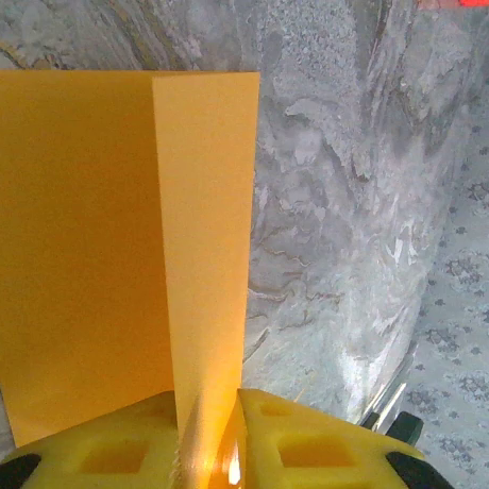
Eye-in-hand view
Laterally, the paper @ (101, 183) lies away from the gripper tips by 0.018 m left.
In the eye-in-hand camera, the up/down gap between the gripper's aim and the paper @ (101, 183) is 0.053 m up.
